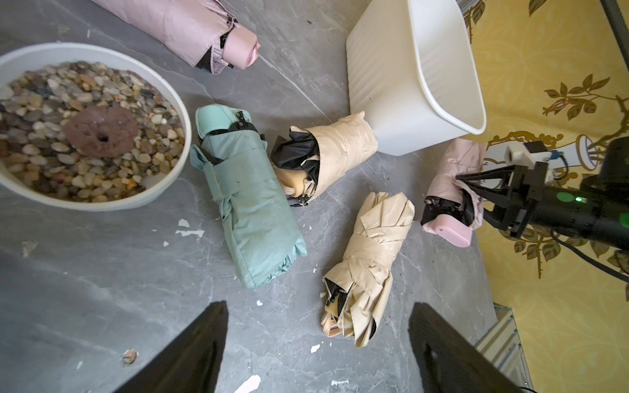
### With x increasing to the right across the image, is the x-coordinate of the teal umbrella at (263, 233) less than that of the tied beige umbrella at (359, 281)?
yes

### To push the tied beige umbrella at (359, 281) away from the gripper, which side of it should your hand go on, right or left, as seen from the camera?
left

### Annotating this image, I draw a line starting at the gripper and ending at the teal umbrella at (263, 233). Does it head right or left?
left

